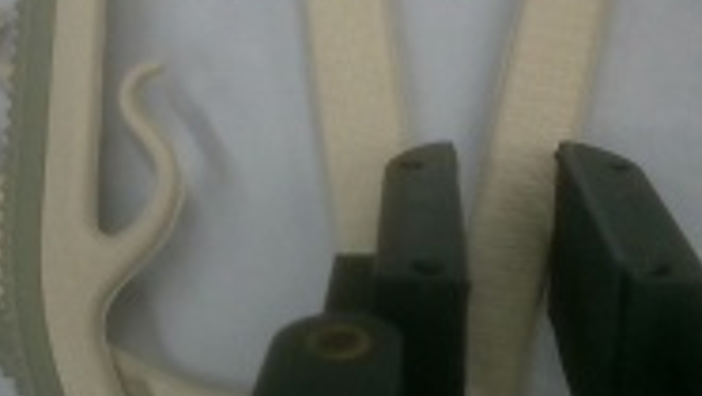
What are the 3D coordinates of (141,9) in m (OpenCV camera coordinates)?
(-0.032, -0.029, 0.128)

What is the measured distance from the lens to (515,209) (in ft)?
0.310

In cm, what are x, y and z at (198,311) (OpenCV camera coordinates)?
(-2.2, 1.6, 12.2)

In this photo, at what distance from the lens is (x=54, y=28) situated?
0.101 meters

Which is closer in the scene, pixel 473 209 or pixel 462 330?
pixel 462 330

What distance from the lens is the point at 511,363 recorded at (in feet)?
0.308

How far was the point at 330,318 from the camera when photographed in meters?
0.072

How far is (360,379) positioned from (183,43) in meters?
0.077

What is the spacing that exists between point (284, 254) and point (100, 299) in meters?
0.030

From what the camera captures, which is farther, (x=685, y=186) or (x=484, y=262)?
(x=685, y=186)

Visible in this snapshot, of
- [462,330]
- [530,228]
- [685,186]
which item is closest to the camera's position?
[462,330]

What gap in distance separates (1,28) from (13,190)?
3.8cm

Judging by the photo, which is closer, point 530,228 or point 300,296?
point 530,228

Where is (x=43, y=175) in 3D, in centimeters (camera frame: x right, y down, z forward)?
(-3.6, -0.3, 10.2)

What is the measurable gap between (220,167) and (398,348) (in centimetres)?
6.3

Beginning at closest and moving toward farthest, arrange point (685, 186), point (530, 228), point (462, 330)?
point (462, 330) → point (530, 228) → point (685, 186)

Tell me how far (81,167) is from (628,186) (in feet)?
0.208

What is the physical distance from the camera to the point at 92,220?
0.101 meters

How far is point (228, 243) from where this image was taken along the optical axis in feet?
0.404

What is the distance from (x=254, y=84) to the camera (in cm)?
12.5

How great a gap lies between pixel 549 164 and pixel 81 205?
56mm

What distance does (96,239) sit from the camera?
0.331 feet

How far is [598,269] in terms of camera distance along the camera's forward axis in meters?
0.076
